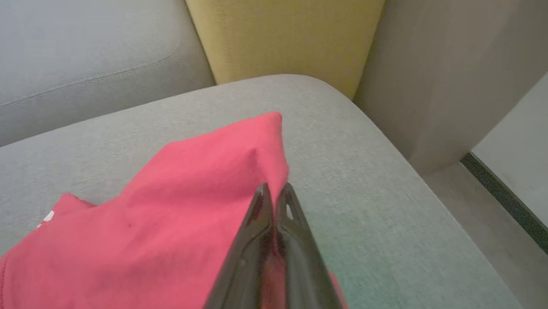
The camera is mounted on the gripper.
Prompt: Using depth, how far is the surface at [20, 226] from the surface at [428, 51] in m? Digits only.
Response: 0.55

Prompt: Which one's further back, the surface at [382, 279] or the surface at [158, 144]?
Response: surface at [158, 144]

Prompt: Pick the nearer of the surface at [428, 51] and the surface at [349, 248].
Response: surface at [349, 248]

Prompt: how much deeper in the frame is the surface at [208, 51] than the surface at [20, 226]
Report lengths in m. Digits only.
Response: 0.25

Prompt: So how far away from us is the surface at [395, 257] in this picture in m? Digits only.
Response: 0.17

